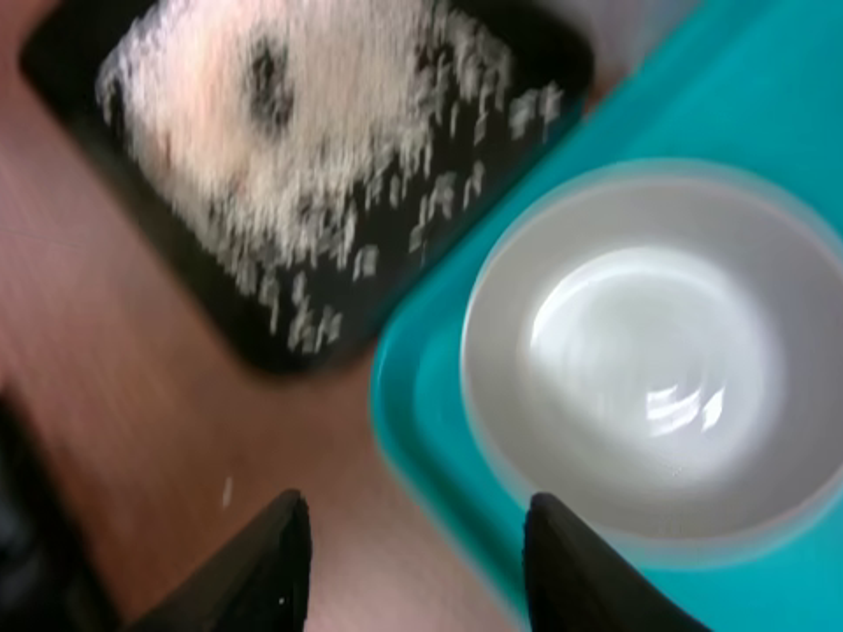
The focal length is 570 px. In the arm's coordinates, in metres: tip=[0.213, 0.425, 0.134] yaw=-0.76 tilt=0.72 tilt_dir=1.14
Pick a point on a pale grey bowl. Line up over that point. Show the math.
Pale grey bowl: at (675, 359)
Where the gripper would land: (510, 485)
Gap right in the image ≈ 0.063 m
Gap up in the image ≈ 0.047 m
Image right, in the arm's axes = (cos(yaw), sin(yaw)) = (cos(-0.76), sin(-0.76)) = (0.725, -0.689)
Image up, in the arm's axes = (-sin(yaw), cos(yaw)) = (0.689, 0.725)
Move = gap right · image right + gap up · image up = 0.063 · (0.725, -0.689) + 0.047 · (0.689, 0.725) = (0.078, -0.009) m
New position = tip + move = (0.213, 0.425) + (0.078, -0.009) = (0.291, 0.416) m
Length of the move = √(0.078² + (-0.009)²) = 0.079 m
Lined up already (within 0.02 m)? 0.079 ≥ 0.02, so no
